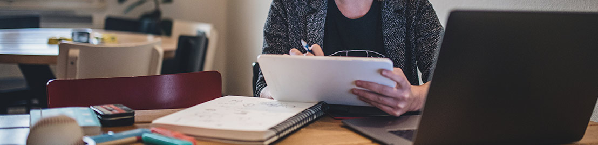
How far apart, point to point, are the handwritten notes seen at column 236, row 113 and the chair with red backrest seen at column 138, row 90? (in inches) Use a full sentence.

Between the handwritten notes seen at column 236, row 113 and the chair with red backrest seen at column 138, row 90, the distance is 14 in.

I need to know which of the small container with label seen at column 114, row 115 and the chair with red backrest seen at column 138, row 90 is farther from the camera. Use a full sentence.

From the camera's viewpoint, the farther of the small container with label seen at column 114, row 115 and the chair with red backrest seen at column 138, row 90 is the chair with red backrest.

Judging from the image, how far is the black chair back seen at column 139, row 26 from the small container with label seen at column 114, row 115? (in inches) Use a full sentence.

The Euclidean distance from the black chair back seen at column 139, row 26 to the small container with label seen at column 114, row 115 measures 122 in.

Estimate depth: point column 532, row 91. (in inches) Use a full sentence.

The camera's distance to point column 532, row 91 comes out to 40 in.

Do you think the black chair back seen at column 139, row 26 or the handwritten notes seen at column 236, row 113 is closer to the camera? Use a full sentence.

Between the black chair back seen at column 139, row 26 and the handwritten notes seen at column 236, row 113, the one that comes first in depth is the handwritten notes.

